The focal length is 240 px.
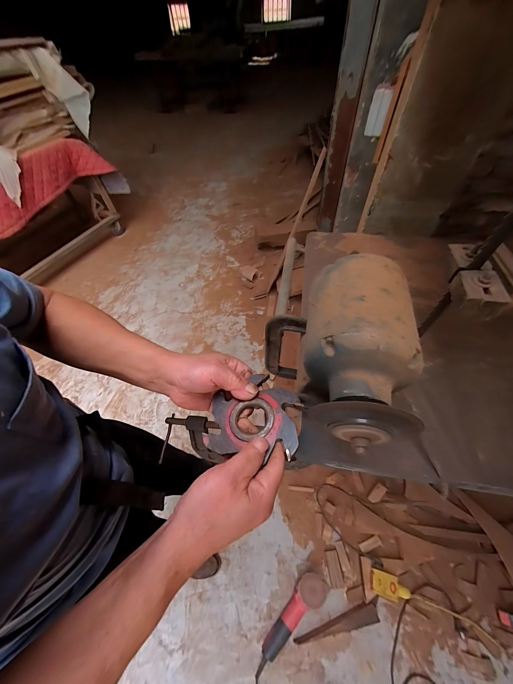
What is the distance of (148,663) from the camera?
0.81 m

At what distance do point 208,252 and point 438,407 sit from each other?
1962mm

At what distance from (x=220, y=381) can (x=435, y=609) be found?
4.062ft

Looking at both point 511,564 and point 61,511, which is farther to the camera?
point 511,564

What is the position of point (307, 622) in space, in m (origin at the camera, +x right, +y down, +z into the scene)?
(0.182, 0.993, 0.865)

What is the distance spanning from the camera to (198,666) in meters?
0.81

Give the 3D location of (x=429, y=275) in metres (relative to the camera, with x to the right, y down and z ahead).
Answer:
(0.427, -0.164, 0.605)

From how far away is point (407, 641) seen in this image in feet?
2.68

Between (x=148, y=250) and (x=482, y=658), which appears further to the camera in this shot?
(x=148, y=250)

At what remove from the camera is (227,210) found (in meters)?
2.37

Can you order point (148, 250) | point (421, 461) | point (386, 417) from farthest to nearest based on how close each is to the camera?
point (148, 250) → point (421, 461) → point (386, 417)

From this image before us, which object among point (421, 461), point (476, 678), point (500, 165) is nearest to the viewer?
point (421, 461)

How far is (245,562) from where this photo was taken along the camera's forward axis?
95.1 cm

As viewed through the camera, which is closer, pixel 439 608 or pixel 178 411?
pixel 439 608

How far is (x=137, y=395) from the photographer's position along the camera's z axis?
1.41m

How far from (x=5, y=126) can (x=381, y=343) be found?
7.021ft

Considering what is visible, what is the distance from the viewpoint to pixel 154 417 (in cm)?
132.6

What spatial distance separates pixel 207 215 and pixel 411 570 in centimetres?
268.4

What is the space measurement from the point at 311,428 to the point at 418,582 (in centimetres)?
100.5

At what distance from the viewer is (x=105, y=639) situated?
180mm

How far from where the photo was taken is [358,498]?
3.402 feet

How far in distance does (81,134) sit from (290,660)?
2786 mm

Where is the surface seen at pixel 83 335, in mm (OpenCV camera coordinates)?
(-224, -8, 317)
